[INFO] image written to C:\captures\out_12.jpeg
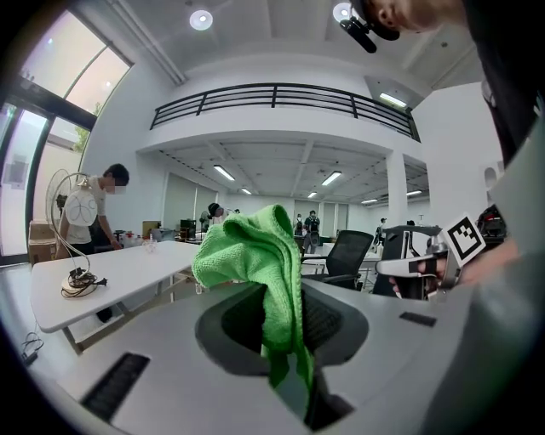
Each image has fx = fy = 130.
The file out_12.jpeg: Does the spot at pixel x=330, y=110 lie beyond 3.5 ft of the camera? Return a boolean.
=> true
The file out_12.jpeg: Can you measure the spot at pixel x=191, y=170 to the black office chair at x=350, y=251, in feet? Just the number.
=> 17.3
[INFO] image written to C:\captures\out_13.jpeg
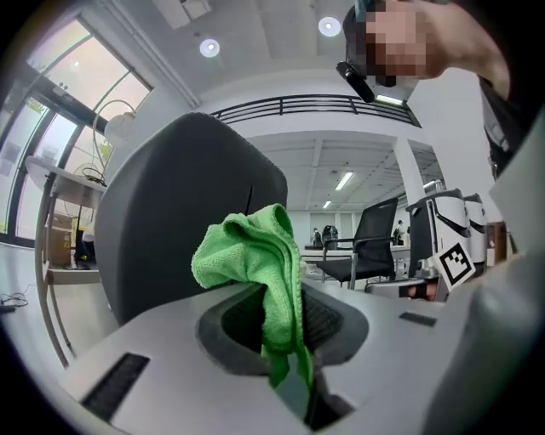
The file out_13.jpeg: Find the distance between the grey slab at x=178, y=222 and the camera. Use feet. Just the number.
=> 0.5
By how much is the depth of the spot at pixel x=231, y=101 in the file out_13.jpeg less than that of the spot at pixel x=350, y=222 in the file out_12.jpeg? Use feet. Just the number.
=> 8.8
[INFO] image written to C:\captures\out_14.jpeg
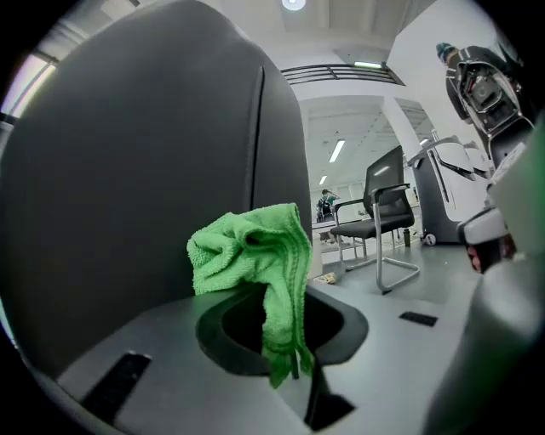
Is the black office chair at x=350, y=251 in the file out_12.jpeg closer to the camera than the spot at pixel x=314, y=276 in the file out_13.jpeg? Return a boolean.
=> true
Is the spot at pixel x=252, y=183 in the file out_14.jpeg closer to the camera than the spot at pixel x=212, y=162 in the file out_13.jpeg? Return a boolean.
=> true
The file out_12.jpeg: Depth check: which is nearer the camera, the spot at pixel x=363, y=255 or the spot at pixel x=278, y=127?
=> spot at pixel x=363, y=255
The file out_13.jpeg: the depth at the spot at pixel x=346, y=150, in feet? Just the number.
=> 8.5
